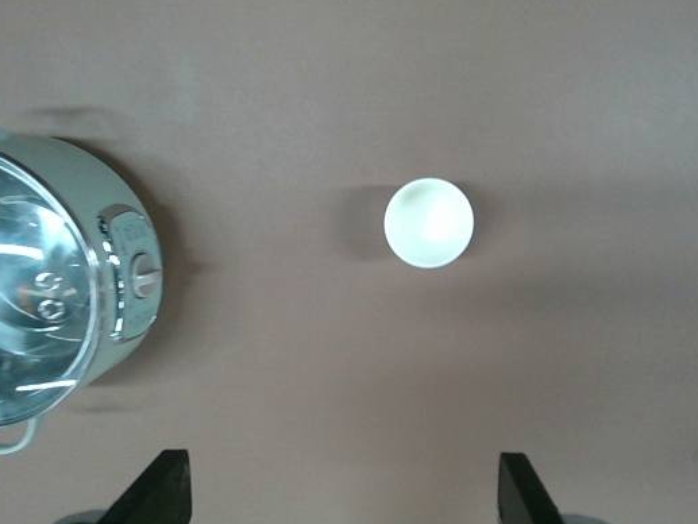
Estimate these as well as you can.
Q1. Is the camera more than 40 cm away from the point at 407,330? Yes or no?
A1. Yes.

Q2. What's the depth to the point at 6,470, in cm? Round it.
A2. Approx. 62 cm.

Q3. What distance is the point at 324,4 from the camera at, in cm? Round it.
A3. Approx. 50 cm.

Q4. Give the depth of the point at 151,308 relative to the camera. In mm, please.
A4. Approx. 502 mm.

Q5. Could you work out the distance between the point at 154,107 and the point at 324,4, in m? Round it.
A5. Approx. 0.19 m.

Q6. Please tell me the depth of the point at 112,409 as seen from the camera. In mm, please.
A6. Approx. 595 mm.

